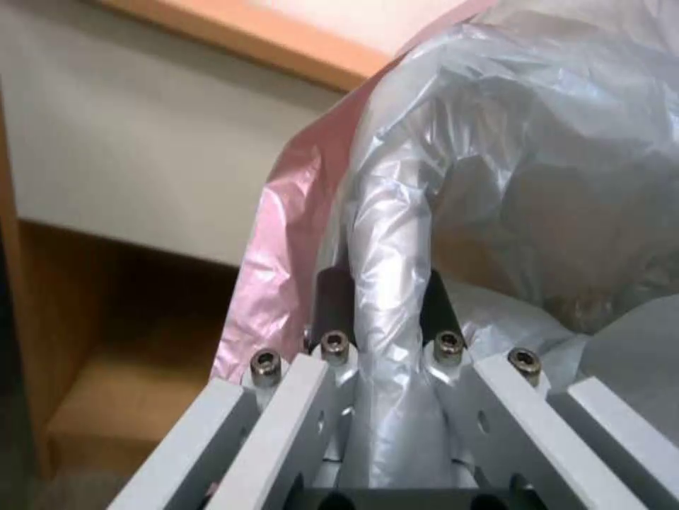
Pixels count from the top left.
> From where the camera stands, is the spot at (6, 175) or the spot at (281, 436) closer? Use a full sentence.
Of the spot at (6, 175) and the spot at (281, 436), the one in front from the camera's view is the spot at (281, 436).
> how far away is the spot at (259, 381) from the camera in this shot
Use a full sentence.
The camera sees the spot at (259, 381) at a depth of 9 cm.
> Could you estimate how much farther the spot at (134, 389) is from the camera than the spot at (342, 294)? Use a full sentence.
Relative to the spot at (342, 294), the spot at (134, 389) is further back by 34 cm.
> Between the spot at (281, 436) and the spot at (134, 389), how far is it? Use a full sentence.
The direct distance between the spot at (134, 389) and the spot at (281, 436) works out to 48 cm.
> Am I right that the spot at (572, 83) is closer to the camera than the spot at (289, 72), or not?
Yes
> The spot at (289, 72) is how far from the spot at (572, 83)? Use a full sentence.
The distance of the spot at (572, 83) from the spot at (289, 72) is about 19 cm.
